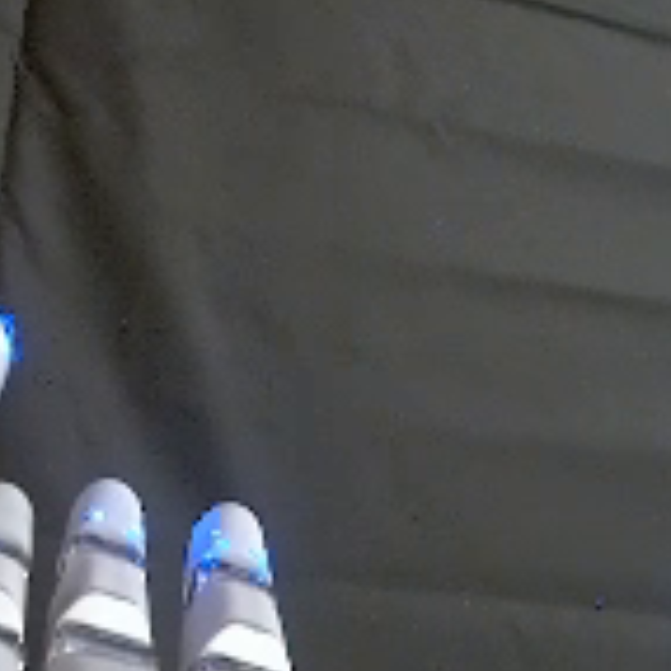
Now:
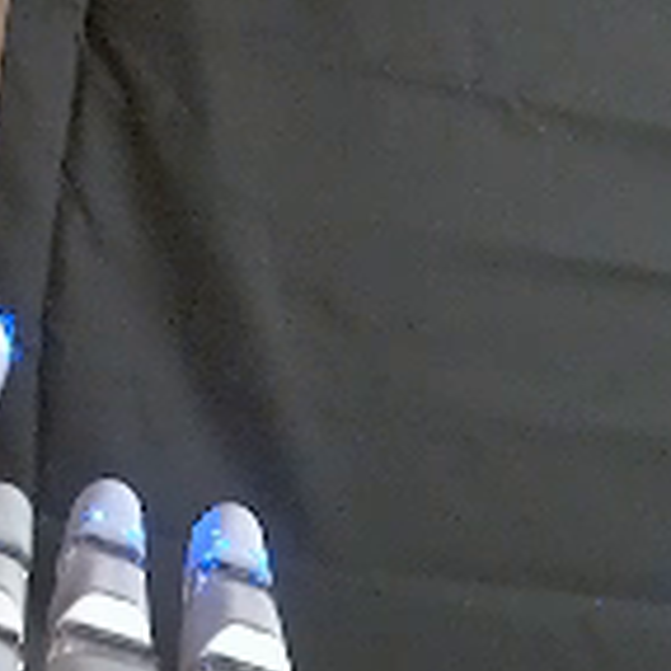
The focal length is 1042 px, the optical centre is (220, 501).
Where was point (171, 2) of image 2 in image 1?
[105, 26]
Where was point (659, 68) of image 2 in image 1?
[575, 93]
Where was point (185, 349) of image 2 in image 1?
[121, 363]
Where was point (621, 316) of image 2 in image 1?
[543, 331]
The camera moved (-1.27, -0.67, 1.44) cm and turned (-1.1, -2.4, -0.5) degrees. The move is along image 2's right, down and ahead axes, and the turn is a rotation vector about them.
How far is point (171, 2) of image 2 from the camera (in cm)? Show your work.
In image 1: (105, 26)
Lens distortion: small, but non-square pixels can throw off triangulation
Depth ≈ 64.3 cm
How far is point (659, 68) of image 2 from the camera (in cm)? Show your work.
In image 1: (575, 93)
Lens distortion: small, but non-square pixels can throw off triangulation
Depth ≈ 67.8 cm
